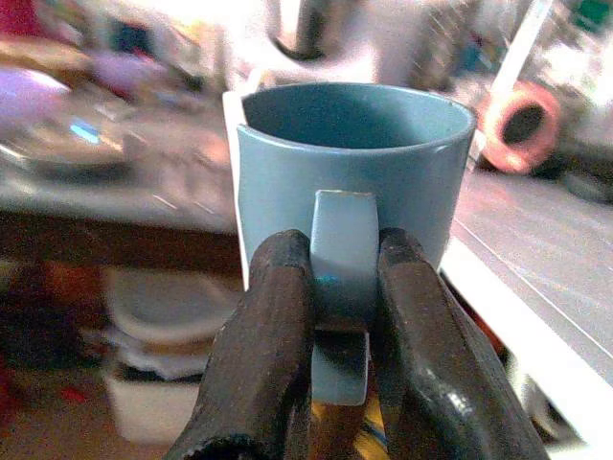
blue mug position in the image: column 355, row 163
